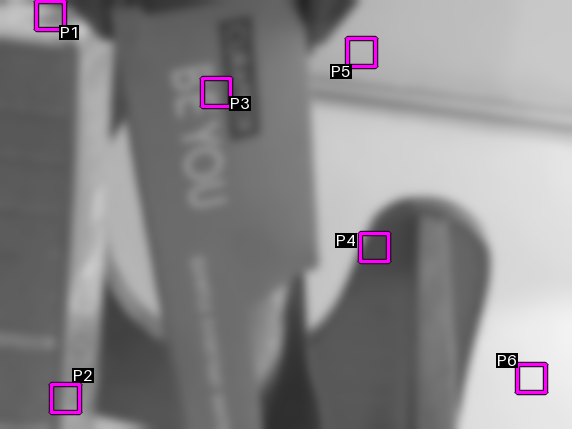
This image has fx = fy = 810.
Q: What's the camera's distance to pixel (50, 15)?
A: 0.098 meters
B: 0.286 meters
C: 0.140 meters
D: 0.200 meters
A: D
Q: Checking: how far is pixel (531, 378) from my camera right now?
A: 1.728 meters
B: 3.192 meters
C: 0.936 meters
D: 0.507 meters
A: D
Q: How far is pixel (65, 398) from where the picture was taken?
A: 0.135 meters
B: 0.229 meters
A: B
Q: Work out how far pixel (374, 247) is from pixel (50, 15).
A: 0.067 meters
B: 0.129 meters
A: B
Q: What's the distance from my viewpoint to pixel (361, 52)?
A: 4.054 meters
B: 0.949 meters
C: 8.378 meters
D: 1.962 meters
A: B
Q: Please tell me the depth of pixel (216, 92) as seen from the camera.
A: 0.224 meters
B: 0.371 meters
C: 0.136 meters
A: C
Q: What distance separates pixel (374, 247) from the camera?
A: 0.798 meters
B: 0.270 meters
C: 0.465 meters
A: B
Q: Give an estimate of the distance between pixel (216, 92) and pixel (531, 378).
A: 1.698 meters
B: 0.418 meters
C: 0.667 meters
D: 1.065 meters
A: B
